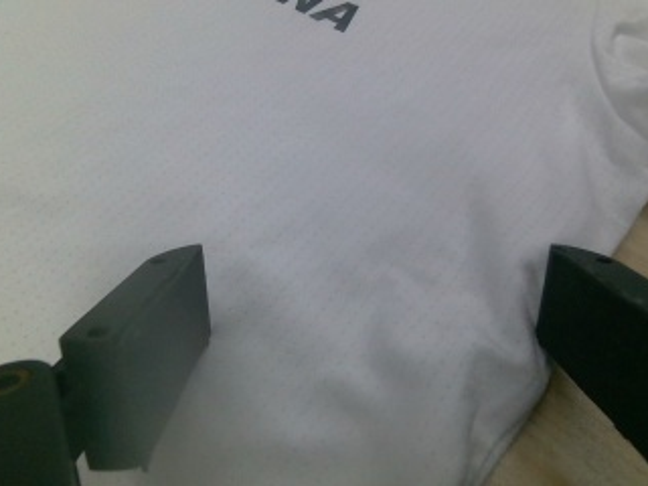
Q1. Could you check if the fabric located at <383, 304> is closer to the camera than 24 cm? (yes/no)
A1. yes

Q2. Out of the spot at pixel <67, 280> and the spot at pixel <580, 90>, which one is the farther away?
A2. The spot at pixel <580, 90>, I'd say.

Q3. Depth to the spot at pixel <260, 266>, please. A rough figure will do.
A3. 10 cm, roughly.

Q4. hey which is further back, the spot at pixel <397, 69> or the spot at pixel <132, 207>
A4. The spot at pixel <397, 69> is more distant.

Q5. Between the spot at pixel <349, 31> and the spot at pixel <211, 422>, what's closest to the camera?
A5. The spot at pixel <211, 422> is the nearer one.

Q6. How much is the distance from the spot at pixel <260, 266> to the fabric located at <383, 304>? A rough figure will do.
A6. Just about 3 cm.

